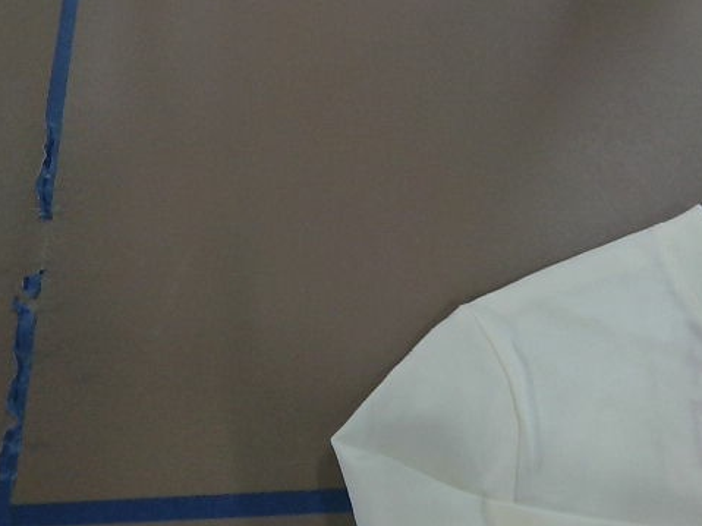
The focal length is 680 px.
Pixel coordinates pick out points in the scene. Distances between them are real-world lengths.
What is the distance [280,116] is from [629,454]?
24.6 centimetres

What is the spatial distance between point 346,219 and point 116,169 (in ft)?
0.42

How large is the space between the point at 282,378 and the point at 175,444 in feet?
0.19

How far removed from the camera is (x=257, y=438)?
31.8 cm

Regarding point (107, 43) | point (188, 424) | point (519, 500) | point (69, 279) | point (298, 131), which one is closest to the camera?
point (519, 500)

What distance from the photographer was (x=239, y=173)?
1.205 feet

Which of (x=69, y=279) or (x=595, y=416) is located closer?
(x=595, y=416)

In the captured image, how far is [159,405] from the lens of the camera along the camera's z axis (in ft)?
1.07

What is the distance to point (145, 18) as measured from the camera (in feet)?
1.33

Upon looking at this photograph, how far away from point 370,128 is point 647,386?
0.19 metres

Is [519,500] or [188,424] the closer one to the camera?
[519,500]

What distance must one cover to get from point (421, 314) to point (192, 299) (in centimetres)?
11.4

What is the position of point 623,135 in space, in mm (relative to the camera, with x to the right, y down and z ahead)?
(148, -69, 364)

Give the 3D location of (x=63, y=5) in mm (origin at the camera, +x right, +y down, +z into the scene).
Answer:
(-173, -156, 413)

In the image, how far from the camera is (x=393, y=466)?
0.30m

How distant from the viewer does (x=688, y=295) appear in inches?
12.75

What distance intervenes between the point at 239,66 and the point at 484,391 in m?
0.23

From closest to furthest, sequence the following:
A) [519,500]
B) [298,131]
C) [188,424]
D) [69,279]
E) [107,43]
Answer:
[519,500]
[188,424]
[69,279]
[298,131]
[107,43]

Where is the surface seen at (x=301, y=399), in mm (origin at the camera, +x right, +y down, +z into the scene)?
(-23, 64, 324)

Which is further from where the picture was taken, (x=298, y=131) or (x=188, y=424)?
(x=298, y=131)

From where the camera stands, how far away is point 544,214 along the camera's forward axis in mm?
350

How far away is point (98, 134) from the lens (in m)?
0.38

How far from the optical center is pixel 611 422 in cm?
30.6
